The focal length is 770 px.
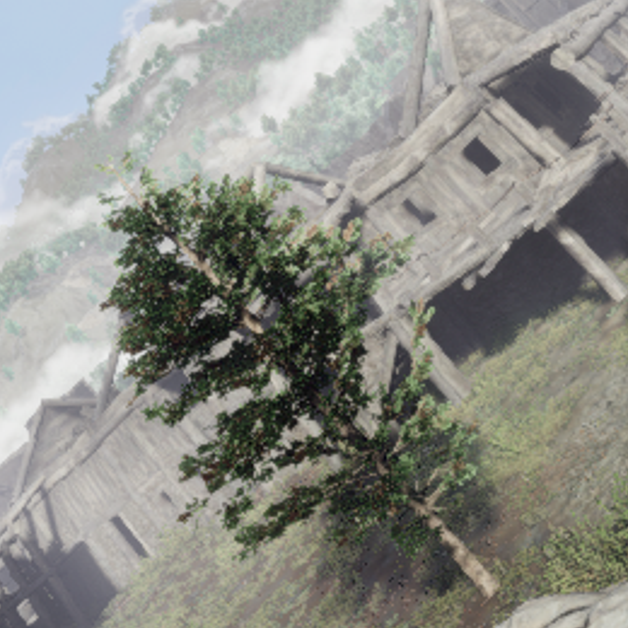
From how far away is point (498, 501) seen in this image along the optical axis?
46.0 ft

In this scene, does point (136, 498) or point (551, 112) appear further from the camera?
point (136, 498)

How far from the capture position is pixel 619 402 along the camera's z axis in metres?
13.3

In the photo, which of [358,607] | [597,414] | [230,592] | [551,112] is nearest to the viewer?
[597,414]

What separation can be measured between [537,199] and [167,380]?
17.4 metres

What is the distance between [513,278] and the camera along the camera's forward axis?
20164 mm

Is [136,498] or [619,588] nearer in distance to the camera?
[619,588]

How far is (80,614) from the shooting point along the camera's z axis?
33.9 metres

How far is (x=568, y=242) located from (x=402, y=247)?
693 centimetres

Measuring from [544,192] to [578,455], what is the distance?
630 centimetres

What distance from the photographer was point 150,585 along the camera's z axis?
96.9ft

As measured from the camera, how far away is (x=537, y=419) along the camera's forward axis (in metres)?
14.5

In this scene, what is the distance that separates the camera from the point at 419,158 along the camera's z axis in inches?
783

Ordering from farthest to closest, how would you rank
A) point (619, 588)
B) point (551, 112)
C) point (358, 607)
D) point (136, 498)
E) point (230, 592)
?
point (136, 498)
point (230, 592)
point (551, 112)
point (358, 607)
point (619, 588)

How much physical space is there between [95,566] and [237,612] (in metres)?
17.4

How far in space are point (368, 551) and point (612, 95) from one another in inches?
441

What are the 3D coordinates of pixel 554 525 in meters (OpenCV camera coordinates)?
(3.47, 2.88, 12.08)

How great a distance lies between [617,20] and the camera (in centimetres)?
2337

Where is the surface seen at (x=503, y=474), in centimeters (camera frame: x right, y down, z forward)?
(331, 262, 1444)

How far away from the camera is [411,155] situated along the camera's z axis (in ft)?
65.7

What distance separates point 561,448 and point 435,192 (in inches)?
342

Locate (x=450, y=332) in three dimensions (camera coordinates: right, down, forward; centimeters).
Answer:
(372, 27, 2167)

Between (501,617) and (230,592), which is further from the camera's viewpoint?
(230,592)
